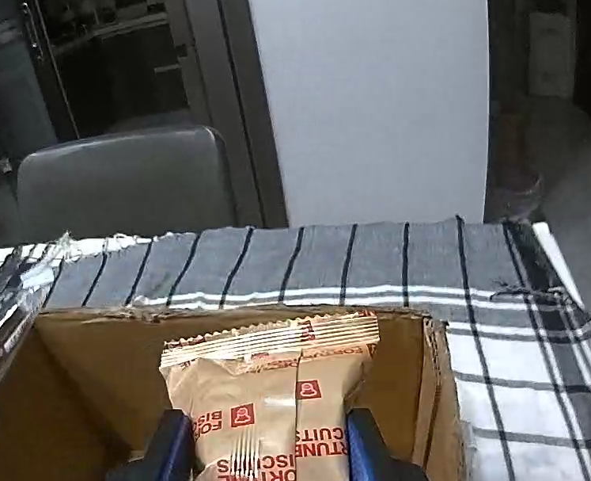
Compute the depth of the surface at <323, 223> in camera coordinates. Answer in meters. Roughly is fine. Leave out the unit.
1.50
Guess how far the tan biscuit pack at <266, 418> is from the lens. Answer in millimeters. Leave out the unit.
108
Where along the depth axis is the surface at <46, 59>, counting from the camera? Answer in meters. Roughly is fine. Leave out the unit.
1.37
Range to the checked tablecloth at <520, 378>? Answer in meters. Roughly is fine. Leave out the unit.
0.36
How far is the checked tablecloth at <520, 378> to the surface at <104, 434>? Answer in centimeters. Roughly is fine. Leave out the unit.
33
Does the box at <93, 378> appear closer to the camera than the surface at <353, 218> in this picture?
Yes
